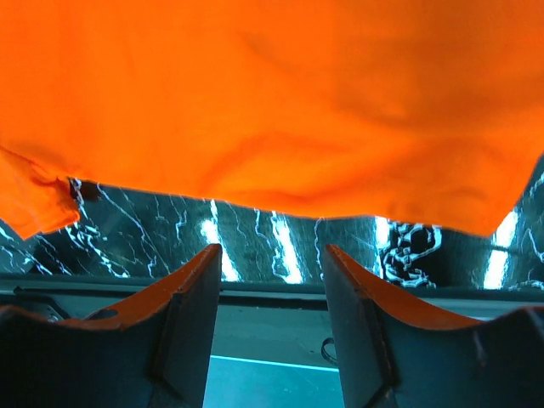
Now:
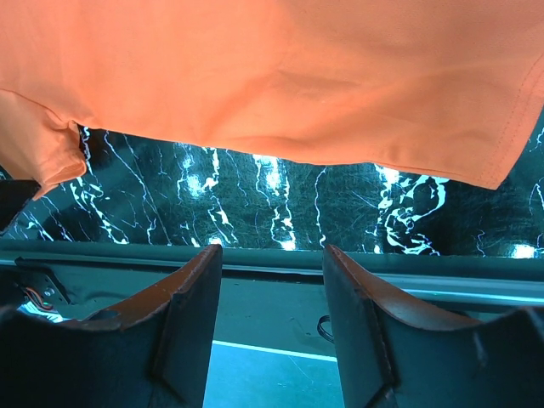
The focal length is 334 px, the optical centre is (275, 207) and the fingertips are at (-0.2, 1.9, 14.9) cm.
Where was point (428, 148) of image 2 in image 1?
[424, 203]
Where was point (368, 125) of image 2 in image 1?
[365, 184]
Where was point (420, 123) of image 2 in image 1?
[416, 182]
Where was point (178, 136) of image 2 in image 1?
[174, 189]
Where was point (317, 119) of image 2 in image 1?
[314, 177]
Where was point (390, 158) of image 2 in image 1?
[387, 211]
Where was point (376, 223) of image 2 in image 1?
[375, 261]
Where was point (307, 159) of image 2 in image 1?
[305, 212]
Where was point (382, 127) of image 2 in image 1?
[378, 185]
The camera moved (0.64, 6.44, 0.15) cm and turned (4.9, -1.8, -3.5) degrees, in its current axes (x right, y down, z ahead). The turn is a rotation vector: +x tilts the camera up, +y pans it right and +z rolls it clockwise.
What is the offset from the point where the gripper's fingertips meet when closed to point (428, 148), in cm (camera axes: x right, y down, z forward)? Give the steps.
Same point in image 1: (424, 203)
Lens distortion: small
Corrected for the turn = (424, 203) rotated by (-4.9, 1.8, 3.5) degrees = (436, 241)
Shift in y = 241 - 148 = 93 px
Pixels from centre = 241 - 207 = 34 px
Depth = (focal length × move down - pixels from centre × move ahead) / shift = (334 × 6.44 - 34 × 0.15) / 93 = (2150.96 - 5.1) / 93 = 2145.86 / 93 = 23.1 cm
Right of the camera ≈ 10.7 cm
Down from the camera ≈ -4.1 cm
From the fingertips = (right, down, depth) - fingertips = (10.7, -4.1, 23.1) - (-0.2, 1.9, 14.9) = (10.9, -6.0, 8.2) cm
Between the fingers? no
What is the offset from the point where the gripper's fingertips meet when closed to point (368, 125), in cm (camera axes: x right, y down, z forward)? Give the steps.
Same point in image 1: (365, 184)
Lens distortion: small
Corrected for the turn = (365, 184) rotated by (-4.9, 1.8, 3.5) degrees = (377, 218)
Shift in y = 218 - 125 = 93 px
Pixels from centre = 218 - 207 = 11 px
Depth = (focal length × move down - pixels from centre × move ahead) / shift = (334 × 6.44 - 11 × 0.15) / 93 = (2150.96 - 1.65) / 93 = 2149.31 / 93 = 23.1 cm
Right of the camera = (x - centre x) × depth / focal length = (368 - 275) × 23.1 / 334 = 6.4 cm
Down from the camera = (y - centre y) × depth / focal length = (125 - 207) × 23.1 / 334 = -5.7 cm
From the fingertips = (right, down, depth) - fingertips = (6.4, -5.7, 23.1) - (-0.2, 1.9, 14.9) = (6.6, -7.6, 8.2) cm
Between the fingers? no
